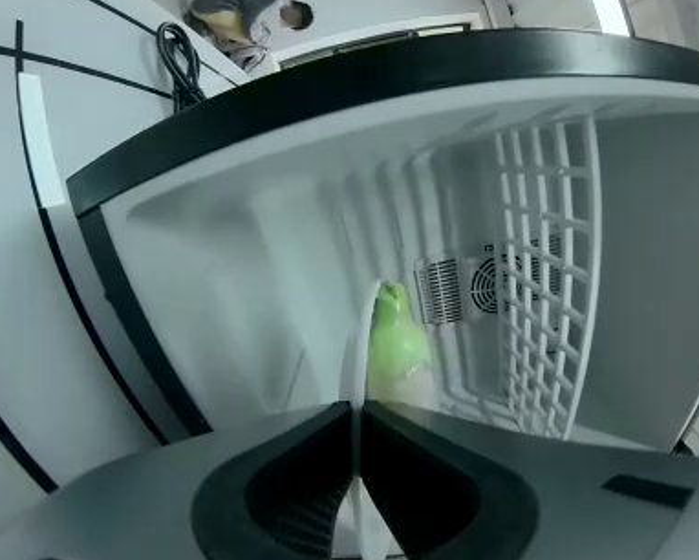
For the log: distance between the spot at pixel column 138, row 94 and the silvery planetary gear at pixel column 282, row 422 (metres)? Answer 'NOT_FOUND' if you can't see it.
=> NOT_FOUND
